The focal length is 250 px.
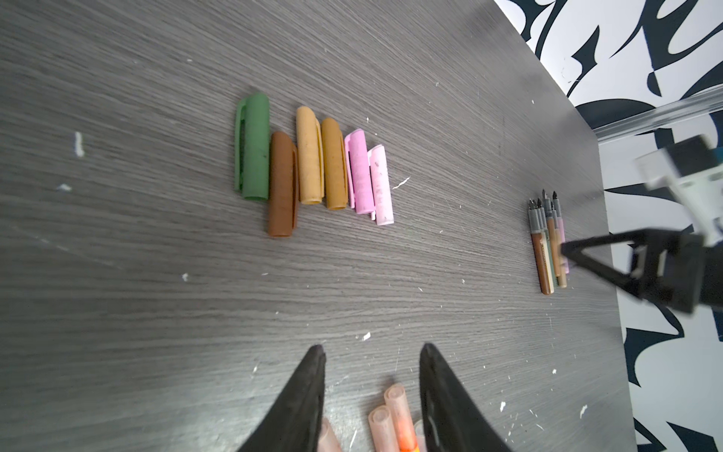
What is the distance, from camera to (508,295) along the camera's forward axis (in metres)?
0.300

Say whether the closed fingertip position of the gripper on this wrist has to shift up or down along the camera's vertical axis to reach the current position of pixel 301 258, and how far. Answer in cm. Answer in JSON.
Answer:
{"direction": "up", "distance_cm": 2.6}

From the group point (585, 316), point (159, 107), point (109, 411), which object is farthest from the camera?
point (585, 316)

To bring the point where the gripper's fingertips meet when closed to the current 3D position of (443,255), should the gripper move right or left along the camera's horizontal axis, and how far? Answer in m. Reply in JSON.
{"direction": "right", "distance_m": 0.070}

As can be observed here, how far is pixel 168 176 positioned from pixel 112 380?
0.281ft

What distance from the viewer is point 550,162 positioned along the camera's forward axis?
1.452ft

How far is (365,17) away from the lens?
222mm

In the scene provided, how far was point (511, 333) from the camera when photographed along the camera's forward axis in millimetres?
291

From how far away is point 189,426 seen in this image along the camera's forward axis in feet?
0.387

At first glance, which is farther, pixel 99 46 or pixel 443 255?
pixel 443 255

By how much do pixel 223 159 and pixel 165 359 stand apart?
95mm

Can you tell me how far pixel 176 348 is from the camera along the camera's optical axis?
119 millimetres

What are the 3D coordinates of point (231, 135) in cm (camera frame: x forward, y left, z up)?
(14.6, 8.0, 4.4)

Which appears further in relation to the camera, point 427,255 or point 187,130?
point 427,255

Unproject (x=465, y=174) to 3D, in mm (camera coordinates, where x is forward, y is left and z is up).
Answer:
(280, -105, 42)

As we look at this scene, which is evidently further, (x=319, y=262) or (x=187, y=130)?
(x=319, y=262)

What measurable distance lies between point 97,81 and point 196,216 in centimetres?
6.9

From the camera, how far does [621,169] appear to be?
0.669 meters

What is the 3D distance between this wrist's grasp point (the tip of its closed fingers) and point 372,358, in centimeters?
9.6

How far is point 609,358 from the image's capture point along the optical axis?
48.3 cm

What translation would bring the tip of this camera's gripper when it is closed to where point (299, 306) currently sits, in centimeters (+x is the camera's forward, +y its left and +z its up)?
(6.1, 4.3, -0.1)

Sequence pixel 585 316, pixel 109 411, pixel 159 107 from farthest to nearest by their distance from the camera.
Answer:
pixel 585 316
pixel 159 107
pixel 109 411

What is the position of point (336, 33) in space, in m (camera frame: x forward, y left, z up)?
(0.201, 0.028, 0.135)

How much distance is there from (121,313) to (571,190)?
63.2 cm

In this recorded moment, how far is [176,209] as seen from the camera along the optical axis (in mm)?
126

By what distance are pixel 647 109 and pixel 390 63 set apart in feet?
2.569

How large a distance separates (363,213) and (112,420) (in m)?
0.151
